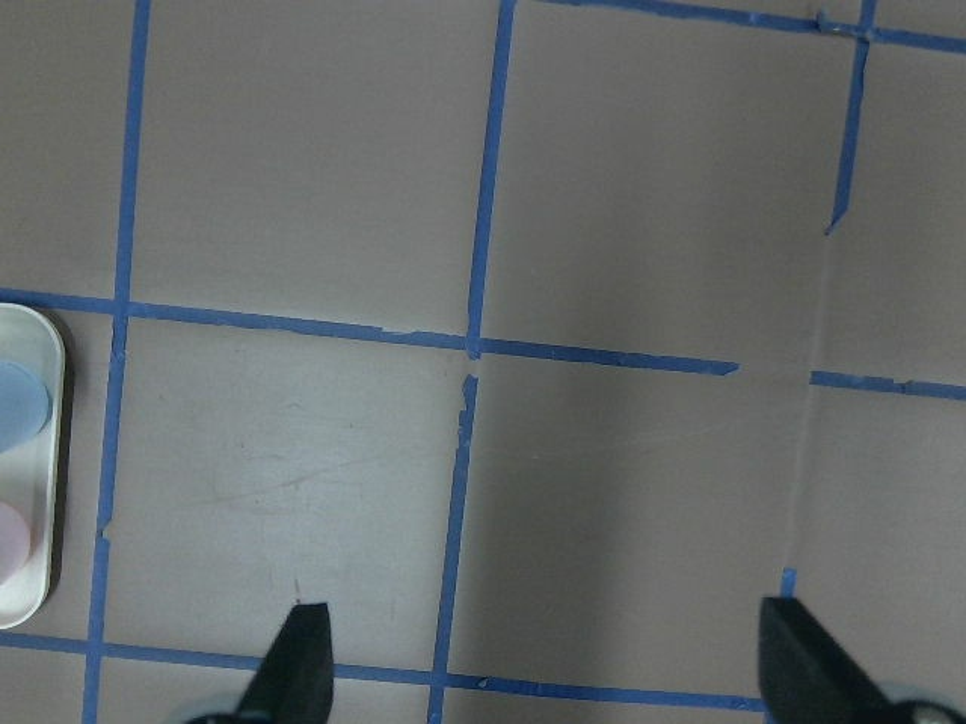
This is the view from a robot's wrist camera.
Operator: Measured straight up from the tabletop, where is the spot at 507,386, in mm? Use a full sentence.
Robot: Measured up from the tabletop, the spot at 507,386 is at 0 millimeters.
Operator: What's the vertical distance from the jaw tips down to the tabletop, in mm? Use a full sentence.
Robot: The tool tip's height over the tabletop is 325 millimeters.
